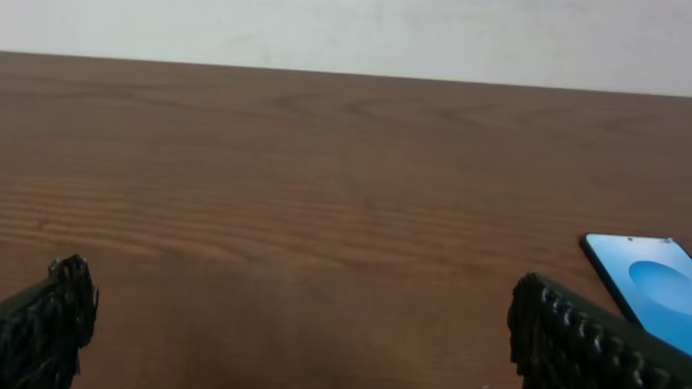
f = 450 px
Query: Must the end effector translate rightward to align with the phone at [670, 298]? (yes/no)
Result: Yes
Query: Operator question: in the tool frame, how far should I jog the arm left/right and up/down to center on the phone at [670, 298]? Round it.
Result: Shift 10 in to the right and 6 in down.
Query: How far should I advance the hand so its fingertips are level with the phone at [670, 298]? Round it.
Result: 6 in in the pointing direction.
